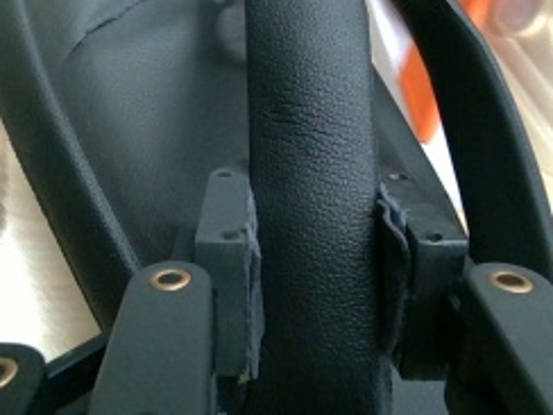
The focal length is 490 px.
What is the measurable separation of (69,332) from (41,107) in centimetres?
9.4

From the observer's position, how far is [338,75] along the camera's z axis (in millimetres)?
83

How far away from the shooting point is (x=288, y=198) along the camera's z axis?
84 millimetres

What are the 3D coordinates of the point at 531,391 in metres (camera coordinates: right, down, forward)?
(0.027, 0.019, 0.053)

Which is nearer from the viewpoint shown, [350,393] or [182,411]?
[182,411]

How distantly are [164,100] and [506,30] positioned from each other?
17.9 cm

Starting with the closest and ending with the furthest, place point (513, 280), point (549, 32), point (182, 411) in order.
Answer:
point (182, 411) → point (513, 280) → point (549, 32)

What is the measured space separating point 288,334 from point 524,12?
207 millimetres

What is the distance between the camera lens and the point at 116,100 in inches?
4.31

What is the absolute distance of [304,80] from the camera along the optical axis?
83 millimetres

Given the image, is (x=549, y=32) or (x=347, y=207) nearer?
(x=347, y=207)

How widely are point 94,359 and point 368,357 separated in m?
0.045

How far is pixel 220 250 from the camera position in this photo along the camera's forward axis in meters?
0.073

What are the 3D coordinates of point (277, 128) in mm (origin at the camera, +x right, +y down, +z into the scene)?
(0, -14, 84)

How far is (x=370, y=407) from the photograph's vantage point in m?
0.086

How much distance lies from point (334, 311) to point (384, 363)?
0.014 metres

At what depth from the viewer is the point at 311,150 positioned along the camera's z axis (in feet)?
0.273

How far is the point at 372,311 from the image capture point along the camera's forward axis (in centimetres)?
8.6

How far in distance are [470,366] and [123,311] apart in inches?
1.96

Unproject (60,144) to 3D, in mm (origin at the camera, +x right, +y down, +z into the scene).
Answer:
(-40, -12, 89)

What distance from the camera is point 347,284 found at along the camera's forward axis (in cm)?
8.5

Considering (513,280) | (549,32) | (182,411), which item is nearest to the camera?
(182,411)

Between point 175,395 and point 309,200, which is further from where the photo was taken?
point 309,200
